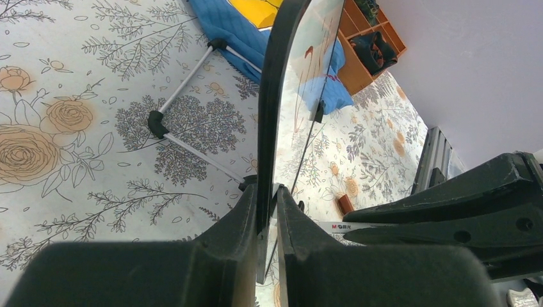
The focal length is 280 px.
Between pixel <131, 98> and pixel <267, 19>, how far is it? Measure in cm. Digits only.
27.0

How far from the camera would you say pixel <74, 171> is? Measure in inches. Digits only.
7.5

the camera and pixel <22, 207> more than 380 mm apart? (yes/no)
No

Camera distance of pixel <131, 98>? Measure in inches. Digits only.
9.3

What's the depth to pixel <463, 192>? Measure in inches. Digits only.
7.5

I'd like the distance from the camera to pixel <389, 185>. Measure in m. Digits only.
0.464

